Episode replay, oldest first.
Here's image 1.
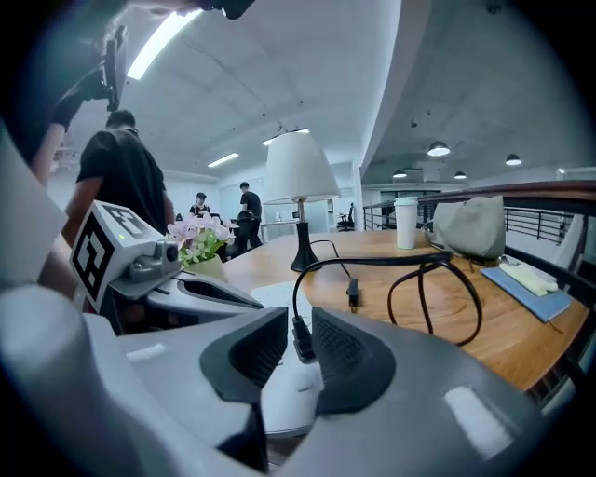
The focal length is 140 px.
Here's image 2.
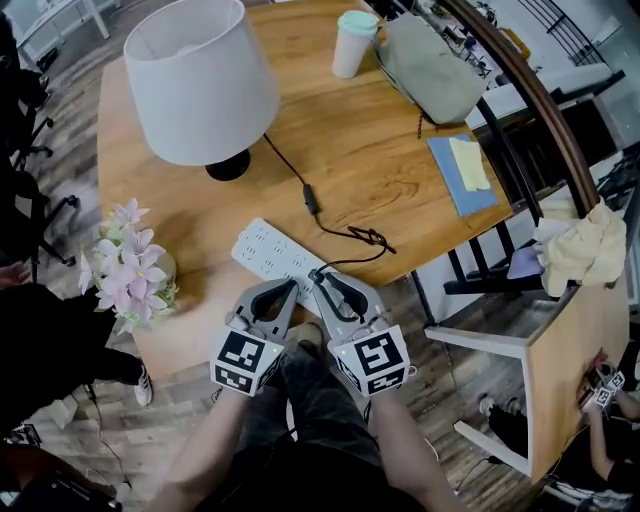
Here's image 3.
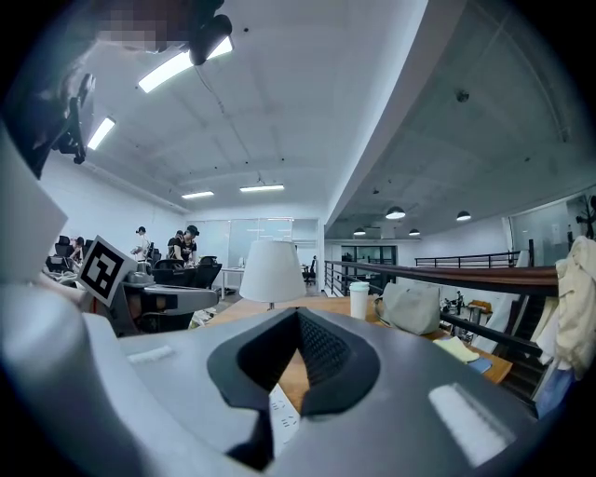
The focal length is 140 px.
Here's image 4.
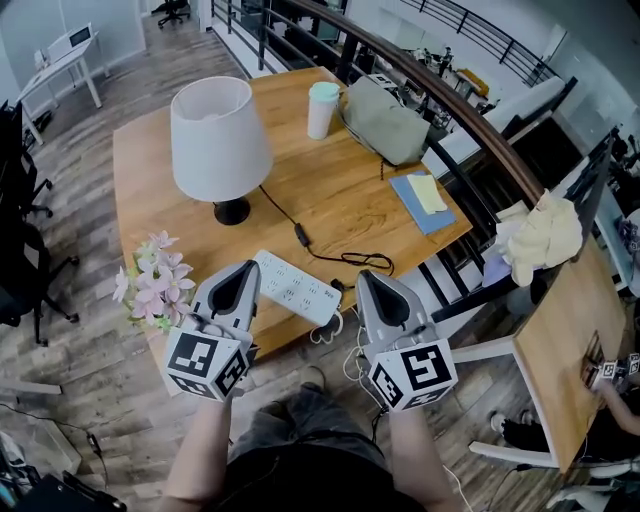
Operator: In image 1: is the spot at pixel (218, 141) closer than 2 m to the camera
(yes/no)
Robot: no
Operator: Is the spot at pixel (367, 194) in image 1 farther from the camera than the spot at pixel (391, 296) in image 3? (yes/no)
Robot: yes
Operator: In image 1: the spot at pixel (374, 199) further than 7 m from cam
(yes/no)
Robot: no
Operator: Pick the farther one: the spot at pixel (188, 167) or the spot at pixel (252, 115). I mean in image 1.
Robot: the spot at pixel (188, 167)
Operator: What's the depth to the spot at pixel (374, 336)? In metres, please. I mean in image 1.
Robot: 0.06 m
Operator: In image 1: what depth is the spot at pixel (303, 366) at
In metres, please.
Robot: 0.11 m
